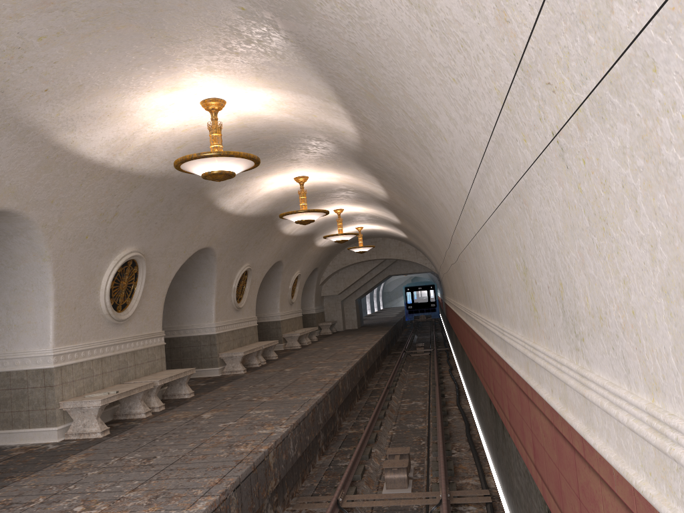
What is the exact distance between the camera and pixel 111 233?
873 centimetres

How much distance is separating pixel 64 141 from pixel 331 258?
63.8 feet

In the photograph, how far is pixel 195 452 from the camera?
6.55 metres

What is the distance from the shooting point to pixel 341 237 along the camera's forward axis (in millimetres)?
16226

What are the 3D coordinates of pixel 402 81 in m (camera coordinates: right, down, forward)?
(0.39, -1.12, 3.80)

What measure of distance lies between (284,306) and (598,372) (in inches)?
736

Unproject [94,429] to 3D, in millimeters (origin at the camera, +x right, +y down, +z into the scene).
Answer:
(-3288, 2303, 7871)

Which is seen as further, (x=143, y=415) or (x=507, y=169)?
(x=143, y=415)

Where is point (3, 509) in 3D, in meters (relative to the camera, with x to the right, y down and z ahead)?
(-2.92, 2.19, 5.11)

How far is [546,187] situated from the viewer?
2.07 meters

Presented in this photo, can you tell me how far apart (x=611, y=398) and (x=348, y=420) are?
11118 millimetres

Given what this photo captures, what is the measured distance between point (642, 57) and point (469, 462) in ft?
27.9

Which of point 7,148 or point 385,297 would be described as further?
point 385,297

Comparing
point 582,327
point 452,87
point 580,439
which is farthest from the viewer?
point 452,87

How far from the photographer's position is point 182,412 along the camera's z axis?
9.23 m

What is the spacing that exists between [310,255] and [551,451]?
18.9 m

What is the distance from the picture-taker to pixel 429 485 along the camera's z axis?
7919 mm

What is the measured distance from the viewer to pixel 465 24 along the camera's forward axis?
2.08 metres

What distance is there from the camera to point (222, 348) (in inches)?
556

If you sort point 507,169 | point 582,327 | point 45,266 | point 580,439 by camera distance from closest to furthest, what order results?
point 582,327 < point 580,439 < point 507,169 < point 45,266

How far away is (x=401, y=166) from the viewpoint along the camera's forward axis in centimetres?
728

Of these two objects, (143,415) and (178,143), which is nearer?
(178,143)

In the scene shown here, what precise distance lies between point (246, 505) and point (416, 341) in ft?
86.8
